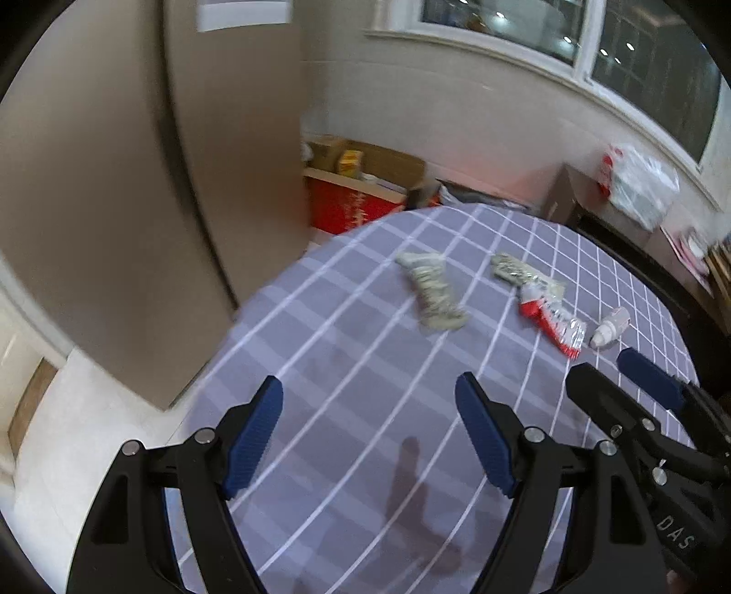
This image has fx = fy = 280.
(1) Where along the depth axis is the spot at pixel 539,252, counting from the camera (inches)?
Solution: About 9.9 in.
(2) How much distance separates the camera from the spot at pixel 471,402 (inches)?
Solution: About 3.7 in.
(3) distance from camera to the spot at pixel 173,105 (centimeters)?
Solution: About 35.8 cm.
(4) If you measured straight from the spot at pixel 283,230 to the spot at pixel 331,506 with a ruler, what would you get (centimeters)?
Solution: About 98.1 cm.
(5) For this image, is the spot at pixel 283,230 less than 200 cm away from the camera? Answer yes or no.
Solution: Yes.
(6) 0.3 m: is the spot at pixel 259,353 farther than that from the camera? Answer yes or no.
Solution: No.
